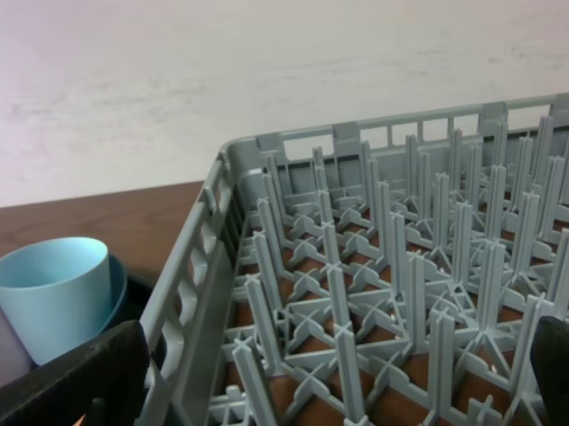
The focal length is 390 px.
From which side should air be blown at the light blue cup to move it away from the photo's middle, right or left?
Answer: Right
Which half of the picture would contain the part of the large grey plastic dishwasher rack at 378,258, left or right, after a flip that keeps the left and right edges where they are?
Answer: Right
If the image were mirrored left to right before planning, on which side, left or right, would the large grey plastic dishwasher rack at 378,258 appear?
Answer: Left
